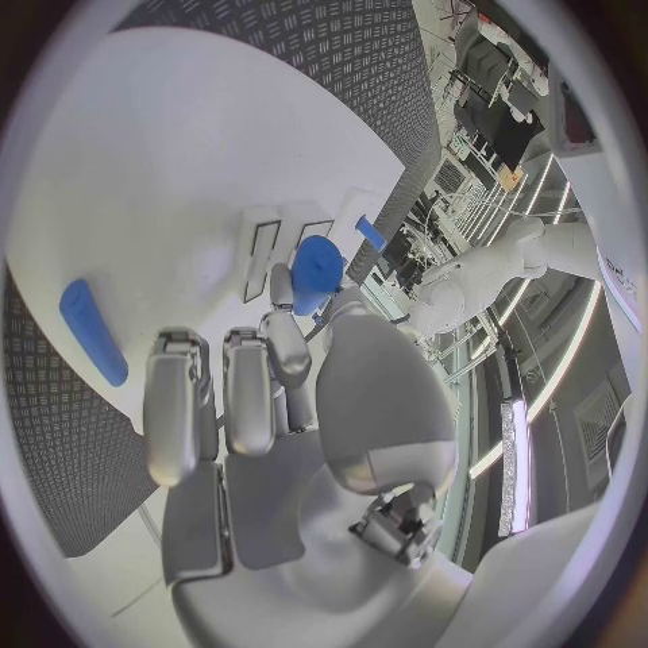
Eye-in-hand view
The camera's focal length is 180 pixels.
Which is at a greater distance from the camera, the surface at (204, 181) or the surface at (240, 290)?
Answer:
The surface at (240, 290).
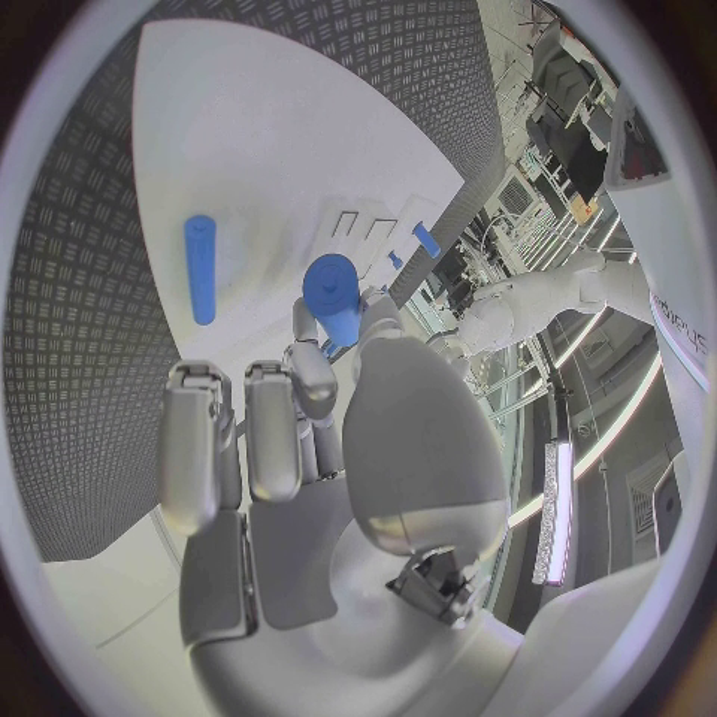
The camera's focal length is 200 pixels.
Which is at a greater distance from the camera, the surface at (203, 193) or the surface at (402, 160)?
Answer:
The surface at (402, 160).
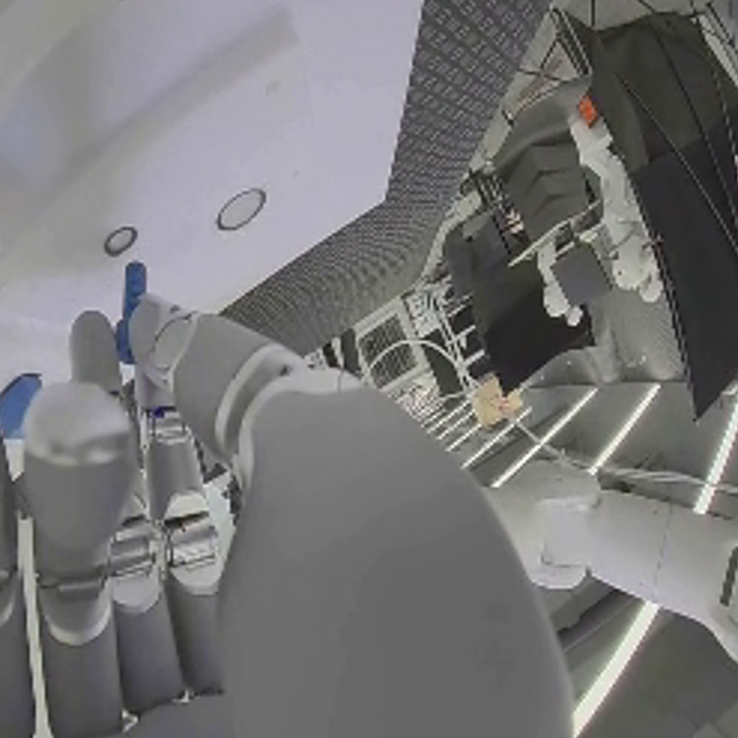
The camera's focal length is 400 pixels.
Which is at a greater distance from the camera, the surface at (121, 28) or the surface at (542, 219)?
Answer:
The surface at (542, 219).
